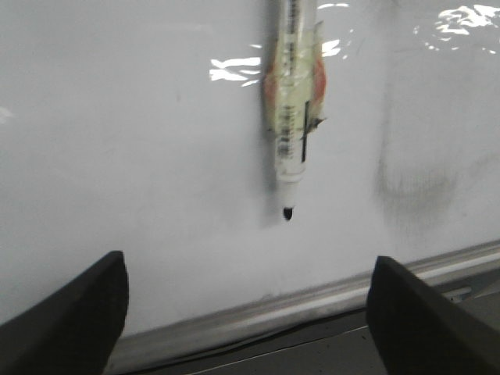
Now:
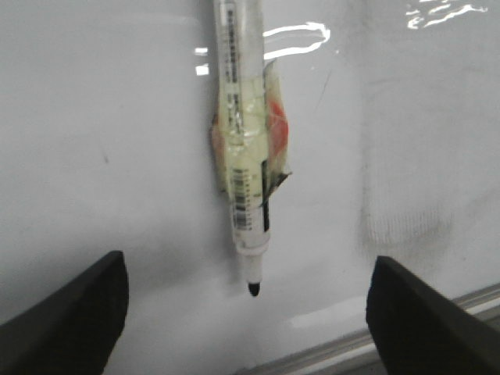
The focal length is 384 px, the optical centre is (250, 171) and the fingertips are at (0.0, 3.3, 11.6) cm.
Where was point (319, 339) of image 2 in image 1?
[335, 275]
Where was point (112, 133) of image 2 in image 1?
[185, 77]
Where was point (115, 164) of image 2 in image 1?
[185, 102]
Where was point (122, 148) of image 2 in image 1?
[192, 90]
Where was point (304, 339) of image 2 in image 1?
[323, 273]
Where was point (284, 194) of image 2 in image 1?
[317, 142]
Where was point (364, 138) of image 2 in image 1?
[387, 98]
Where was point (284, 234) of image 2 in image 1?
[315, 176]
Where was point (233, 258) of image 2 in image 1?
[272, 191]
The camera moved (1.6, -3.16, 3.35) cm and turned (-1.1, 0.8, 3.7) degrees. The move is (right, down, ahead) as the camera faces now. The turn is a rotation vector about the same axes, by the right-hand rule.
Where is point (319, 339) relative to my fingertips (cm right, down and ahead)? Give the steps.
Match in image 1: (335, 275)
Lens distortion: small
Without the rotation = (335, 275) rotated by (1.1, -0.8, -3.7) degrees = (335, 261)
Parallax in y = 261 − 339 = -78 px
Pixels from centre = 261 − 171 = 90 px
Depth = (focal length × move down − pixels from centre × move ahead) / parallax = (384 × (-3.16) − 90 × 3.35) / (-78) = (-1213.44 − 301.5) / (-78) = -1514.94 / (-78) = 19.4 cm
Right of the camera = (x − centre x) × depth / focal length = (319 − 250) × 19.4 / 384 = 3.5 cm
Down from the camera = (y − centre y) × depth / focal length = (339 − 171) × 19.4 / 384 = 8.5 cm
From the fingertips = (right, down, depth) − fingertips = (3.5, 8.5, 19.4) − (0.0, 3.3, 11.6) = (3.5, 5.2, 7.8) cm
Would the fingertips close on that exact spot? no
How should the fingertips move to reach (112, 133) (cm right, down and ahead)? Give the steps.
Match in image 1: (185, 77)
Lens distortion: small
Without the rotation = (185, 77) rotated by (1.1, -0.8, -3.7) degrees = (173, 74)
Parallax in x = 173 − 112 = 61 px
Pixels from centre = 173 − 250 = -77 px
Depth = (focal length × move right − pixels from centre × move ahead) / parallax = (384 × 1.6 − (-77) × 3.35) / 61 = (614.4 − (-257.95)) / 61 = 872.35 / 61 = 14.3 cm
Right of the camera = (x − centre x) × depth / focal length = (112 − 250) × 14.3 / 384 = -5.1 cm
Down from the camera = (y − centre y) × depth / focal length = (133 − 171) × 14.3 / 384 = -1.4 cm
From the fingertips = (right, down, depth) − fingertips = (-5.1, -1.4, 14.3) − (0.0, 3.3, 11.6) = (-5.1, -4.7, 2.7) cm
Would the fingertips close on that exact spot? no
